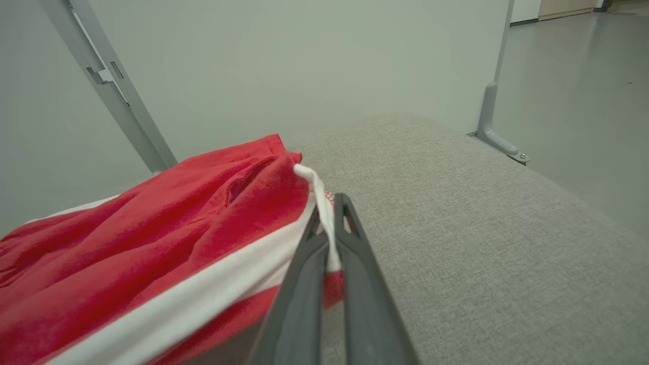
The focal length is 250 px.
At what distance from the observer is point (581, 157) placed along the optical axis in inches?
32.61

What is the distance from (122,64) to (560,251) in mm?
734

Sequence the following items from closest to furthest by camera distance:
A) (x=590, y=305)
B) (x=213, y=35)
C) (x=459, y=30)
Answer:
(x=590, y=305) < (x=213, y=35) < (x=459, y=30)

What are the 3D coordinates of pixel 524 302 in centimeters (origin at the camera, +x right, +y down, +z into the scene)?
(12.2, 7.3, 15.0)

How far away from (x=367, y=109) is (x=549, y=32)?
2.60 meters

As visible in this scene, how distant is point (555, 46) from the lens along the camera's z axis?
69.52 inches

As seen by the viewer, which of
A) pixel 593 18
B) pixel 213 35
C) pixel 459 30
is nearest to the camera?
pixel 213 35

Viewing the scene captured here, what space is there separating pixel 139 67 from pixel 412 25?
24.95 inches

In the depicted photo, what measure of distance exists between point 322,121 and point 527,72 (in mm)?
1557

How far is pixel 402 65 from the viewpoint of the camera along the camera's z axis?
25.97 inches

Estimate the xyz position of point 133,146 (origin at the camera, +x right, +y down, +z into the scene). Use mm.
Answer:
(-466, -89, 599)

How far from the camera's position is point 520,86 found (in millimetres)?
1338

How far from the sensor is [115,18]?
45.8 centimetres

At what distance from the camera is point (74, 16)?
1.460ft

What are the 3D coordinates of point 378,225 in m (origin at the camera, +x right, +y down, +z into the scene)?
(0.045, 0.035, 0.210)

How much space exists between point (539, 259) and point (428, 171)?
0.393 feet

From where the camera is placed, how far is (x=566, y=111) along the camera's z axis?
1.06 meters

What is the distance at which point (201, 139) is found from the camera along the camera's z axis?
0.63 metres

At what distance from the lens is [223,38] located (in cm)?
52.5

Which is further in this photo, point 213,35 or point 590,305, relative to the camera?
point 213,35

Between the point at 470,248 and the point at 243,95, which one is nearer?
the point at 470,248

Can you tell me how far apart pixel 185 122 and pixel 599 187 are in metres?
1.17

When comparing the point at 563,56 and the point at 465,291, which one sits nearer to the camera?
the point at 465,291
